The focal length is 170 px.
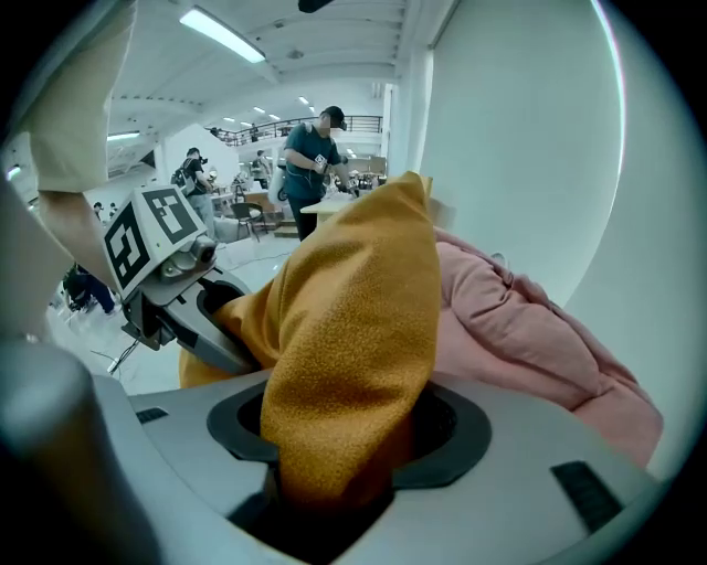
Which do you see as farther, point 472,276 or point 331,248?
point 472,276

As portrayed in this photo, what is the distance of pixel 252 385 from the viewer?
2.67 inches

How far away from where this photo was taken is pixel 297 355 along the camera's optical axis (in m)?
0.067

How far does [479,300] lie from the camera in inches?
8.39

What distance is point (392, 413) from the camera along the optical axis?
0.061 meters

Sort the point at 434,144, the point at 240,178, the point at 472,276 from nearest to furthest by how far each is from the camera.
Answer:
the point at 472,276
the point at 434,144
the point at 240,178

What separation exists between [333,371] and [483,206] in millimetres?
1003

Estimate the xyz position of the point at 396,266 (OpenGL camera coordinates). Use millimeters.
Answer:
(21, 9, -83)

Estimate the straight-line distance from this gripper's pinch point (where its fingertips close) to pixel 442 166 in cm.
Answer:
147.8

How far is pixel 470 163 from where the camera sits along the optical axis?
72.2cm

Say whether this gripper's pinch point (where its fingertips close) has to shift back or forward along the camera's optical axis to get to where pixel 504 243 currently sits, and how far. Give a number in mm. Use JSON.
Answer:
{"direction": "forward", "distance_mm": 459}

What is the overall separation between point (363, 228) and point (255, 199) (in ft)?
9.995

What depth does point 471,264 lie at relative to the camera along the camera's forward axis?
0.805ft

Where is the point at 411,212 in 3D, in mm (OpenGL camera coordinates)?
(36, 44, -96)

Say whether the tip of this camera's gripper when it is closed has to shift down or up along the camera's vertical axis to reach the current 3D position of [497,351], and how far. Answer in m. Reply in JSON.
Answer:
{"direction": "down", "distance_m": 0.041}

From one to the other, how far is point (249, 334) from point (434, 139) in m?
1.767

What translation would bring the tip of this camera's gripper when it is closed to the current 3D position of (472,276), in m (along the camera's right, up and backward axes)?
(0.196, 0.064, -0.127)

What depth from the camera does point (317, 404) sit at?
63mm

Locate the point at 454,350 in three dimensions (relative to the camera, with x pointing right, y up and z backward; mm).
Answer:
(159, -106, -230)

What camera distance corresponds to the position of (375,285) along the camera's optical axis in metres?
0.078

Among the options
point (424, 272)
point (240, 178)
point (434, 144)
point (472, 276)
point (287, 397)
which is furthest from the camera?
point (240, 178)

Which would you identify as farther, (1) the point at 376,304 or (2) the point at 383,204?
(2) the point at 383,204

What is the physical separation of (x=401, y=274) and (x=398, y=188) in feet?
0.194

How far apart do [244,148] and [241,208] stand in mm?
3294

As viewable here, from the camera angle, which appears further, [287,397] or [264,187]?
[264,187]

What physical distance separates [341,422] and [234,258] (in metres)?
2.334

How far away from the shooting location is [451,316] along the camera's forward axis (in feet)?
0.841
